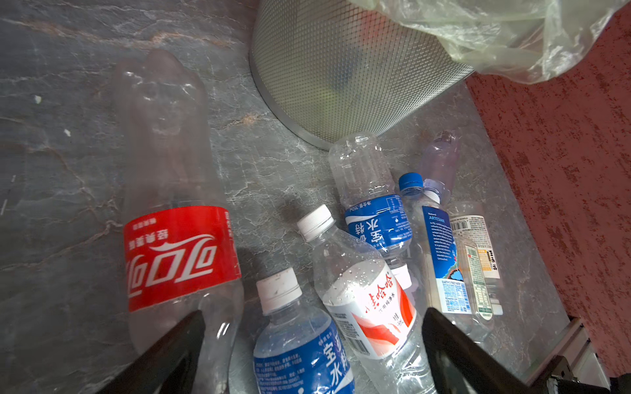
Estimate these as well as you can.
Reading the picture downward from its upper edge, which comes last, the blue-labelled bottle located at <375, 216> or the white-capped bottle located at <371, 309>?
The white-capped bottle
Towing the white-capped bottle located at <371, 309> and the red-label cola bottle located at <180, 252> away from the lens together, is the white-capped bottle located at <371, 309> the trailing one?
No
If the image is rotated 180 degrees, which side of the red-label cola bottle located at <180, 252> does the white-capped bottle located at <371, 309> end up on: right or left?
Left
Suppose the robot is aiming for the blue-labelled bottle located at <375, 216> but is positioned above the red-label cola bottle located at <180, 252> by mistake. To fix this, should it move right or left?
Right
